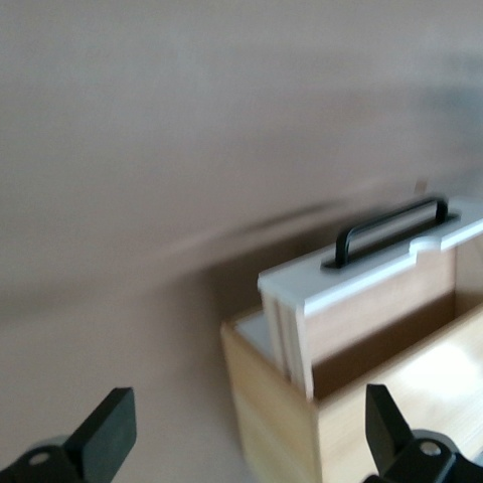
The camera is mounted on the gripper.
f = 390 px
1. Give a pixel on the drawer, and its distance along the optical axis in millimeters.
<384, 267>, 376 millimeters
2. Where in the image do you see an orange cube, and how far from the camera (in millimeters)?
Not in this picture.
